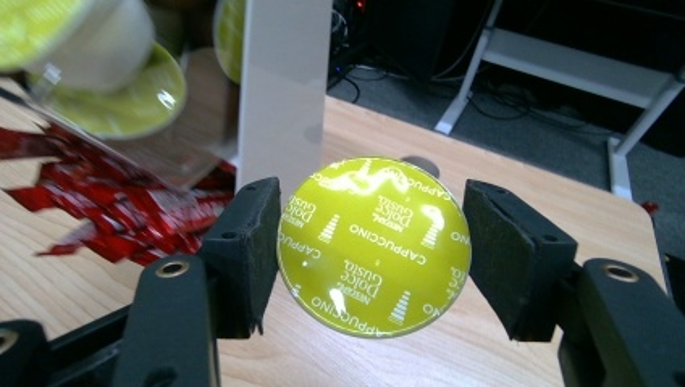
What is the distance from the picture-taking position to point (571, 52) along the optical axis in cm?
146.8

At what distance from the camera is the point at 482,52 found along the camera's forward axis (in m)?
1.572

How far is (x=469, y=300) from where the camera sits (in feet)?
0.960

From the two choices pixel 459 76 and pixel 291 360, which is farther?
pixel 459 76

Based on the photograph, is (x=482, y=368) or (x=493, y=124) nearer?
(x=482, y=368)

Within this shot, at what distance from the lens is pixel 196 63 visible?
0.152 meters

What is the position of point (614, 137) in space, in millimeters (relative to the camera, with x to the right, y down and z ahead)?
(1343, -279, 1706)

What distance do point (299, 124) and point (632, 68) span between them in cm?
177.0

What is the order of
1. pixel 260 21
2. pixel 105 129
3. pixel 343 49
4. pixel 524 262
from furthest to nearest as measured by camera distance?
pixel 343 49
pixel 260 21
pixel 105 129
pixel 524 262

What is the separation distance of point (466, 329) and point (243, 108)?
0.760 ft

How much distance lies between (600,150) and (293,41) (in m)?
1.893

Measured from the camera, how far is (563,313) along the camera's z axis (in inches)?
2.88

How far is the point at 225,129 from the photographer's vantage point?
185 millimetres

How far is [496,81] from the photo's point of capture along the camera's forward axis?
1.994 m

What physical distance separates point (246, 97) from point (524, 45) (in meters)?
1.699

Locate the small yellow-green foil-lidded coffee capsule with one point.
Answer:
(372, 242)

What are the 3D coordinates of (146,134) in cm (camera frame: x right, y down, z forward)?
(-8.1, -2.5, 14.5)

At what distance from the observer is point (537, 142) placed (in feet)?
5.306
